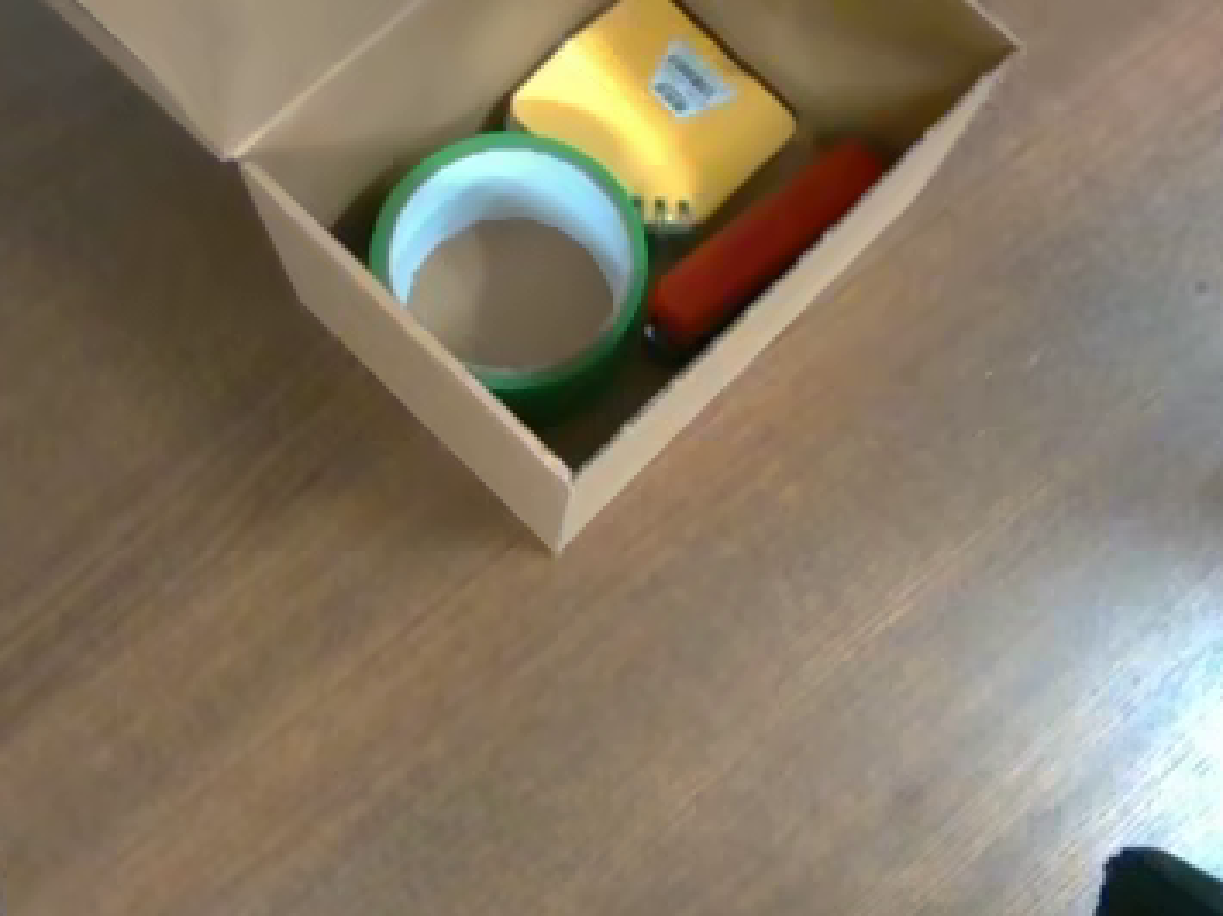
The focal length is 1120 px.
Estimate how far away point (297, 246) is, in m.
0.33
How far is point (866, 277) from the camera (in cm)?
41.9
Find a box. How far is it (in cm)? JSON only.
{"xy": [332, 22], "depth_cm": 32.6}
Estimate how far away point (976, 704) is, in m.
0.39
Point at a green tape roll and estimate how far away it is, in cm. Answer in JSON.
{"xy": [508, 177], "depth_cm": 38.6}
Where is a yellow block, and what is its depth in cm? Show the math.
Position in the image: (639, 94)
Edges: (569, 40), (734, 191)
Apparent size = √((734 − 569)² + (191 − 40)²) = 224 px
Real size ≈ 8.1 cm
Depth = focal length × real size / apparent size = 1120 × 8.1 / 224 = 40.5 cm
